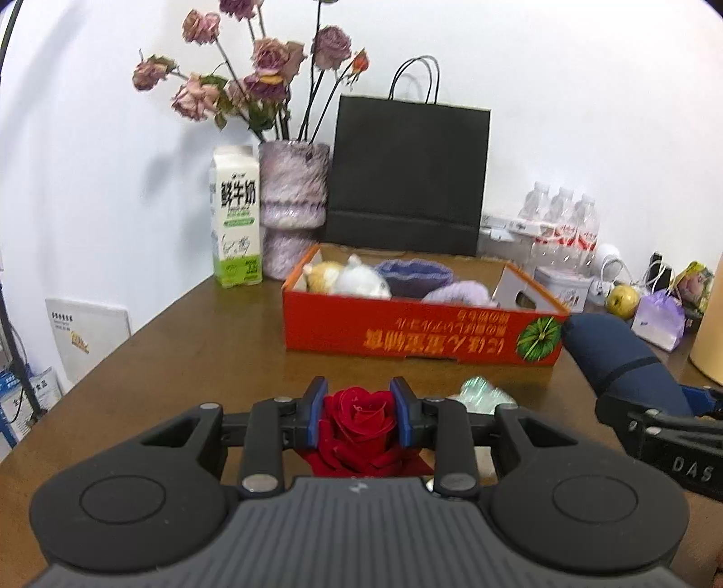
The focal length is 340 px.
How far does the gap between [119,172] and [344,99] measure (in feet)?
1.923

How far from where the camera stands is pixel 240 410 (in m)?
0.266

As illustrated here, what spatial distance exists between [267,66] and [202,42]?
16.3 centimetres

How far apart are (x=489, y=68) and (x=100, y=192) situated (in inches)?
37.88

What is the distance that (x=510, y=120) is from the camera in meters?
0.565

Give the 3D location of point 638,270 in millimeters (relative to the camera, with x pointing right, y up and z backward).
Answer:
(719, 81, -646)

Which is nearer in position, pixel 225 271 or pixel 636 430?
pixel 636 430

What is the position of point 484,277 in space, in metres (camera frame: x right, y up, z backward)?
(0.217, 0.041, -0.557)

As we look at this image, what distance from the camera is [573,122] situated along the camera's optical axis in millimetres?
547

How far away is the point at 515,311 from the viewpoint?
0.335 meters

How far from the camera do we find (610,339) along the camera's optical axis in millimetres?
182

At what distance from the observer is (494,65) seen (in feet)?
1.715

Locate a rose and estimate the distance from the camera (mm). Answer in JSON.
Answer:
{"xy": [359, 425], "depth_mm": 121}

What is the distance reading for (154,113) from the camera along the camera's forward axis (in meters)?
0.582

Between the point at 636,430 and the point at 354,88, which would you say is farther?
the point at 354,88

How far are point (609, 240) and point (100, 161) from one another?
4.196 feet

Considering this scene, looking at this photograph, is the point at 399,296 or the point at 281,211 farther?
the point at 281,211

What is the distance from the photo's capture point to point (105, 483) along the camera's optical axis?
4.6 cm
